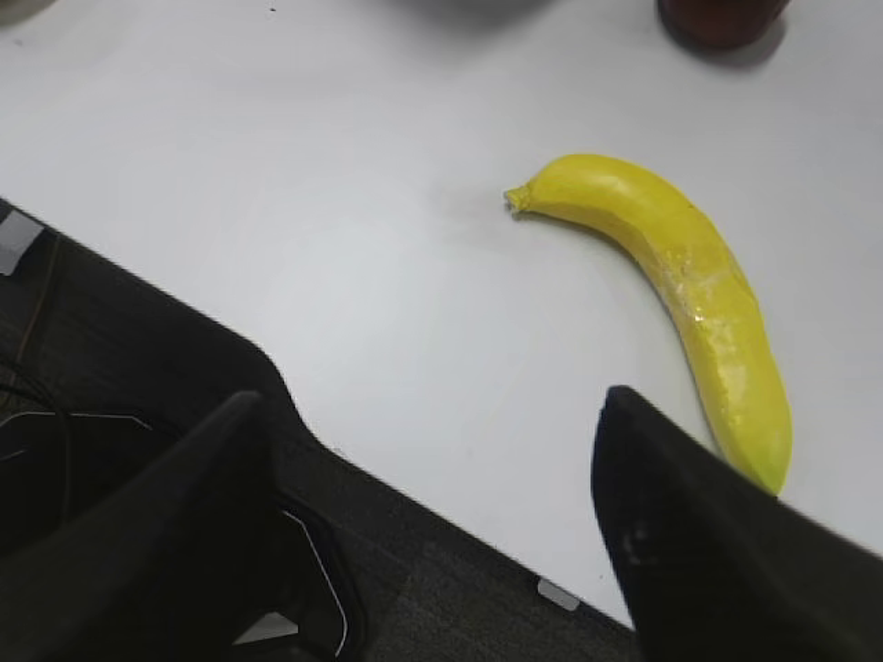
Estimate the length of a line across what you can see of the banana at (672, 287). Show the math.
Actual size ≈ 15.3 cm
Endpoints: (560, 158), (792, 424)
Apparent size = √((792 − 560)² + (424 − 158)²) = 353 px
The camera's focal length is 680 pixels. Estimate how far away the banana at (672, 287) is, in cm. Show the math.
Depth = focal length × actual size / apparent size = 680 × 15.3 / 353 = 29.5 cm
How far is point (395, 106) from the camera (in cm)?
35.4
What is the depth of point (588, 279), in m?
0.327
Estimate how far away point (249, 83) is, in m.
0.356
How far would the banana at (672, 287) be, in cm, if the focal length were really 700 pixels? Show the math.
Depth = focal length × actual size / apparent size = 700 × 15.3 / 353 = 30.3 cm
